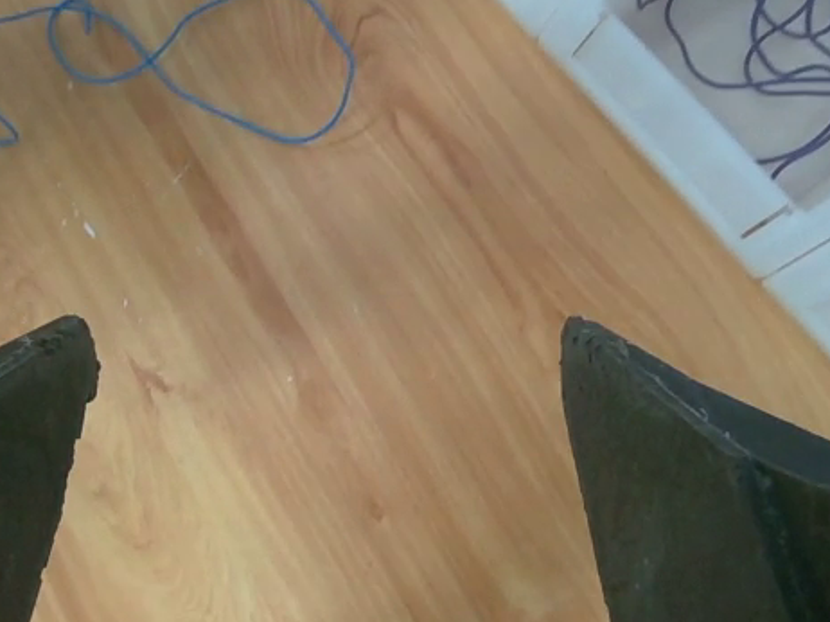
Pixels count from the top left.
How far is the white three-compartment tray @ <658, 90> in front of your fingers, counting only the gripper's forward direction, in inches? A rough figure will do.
5
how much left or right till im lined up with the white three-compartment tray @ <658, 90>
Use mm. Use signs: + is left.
-114
